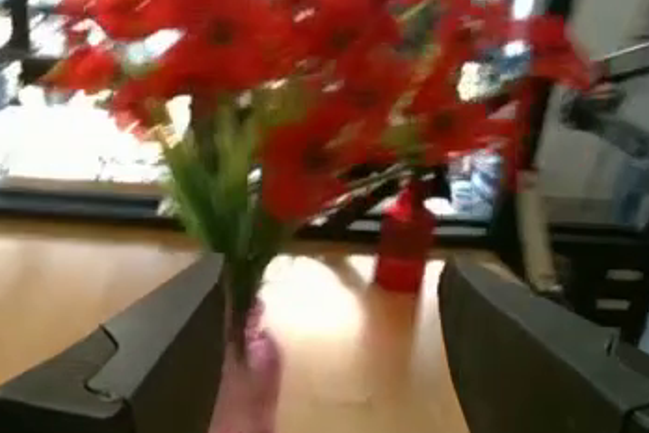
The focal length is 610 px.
1. How long is it, the small red vase at pixel <408, 220>, in cm?
approx. 12.6 centimeters
2. How wide is the small red vase at pixel <408, 220> from the gripper's point of view, in cm?
approx. 5.5 centimeters
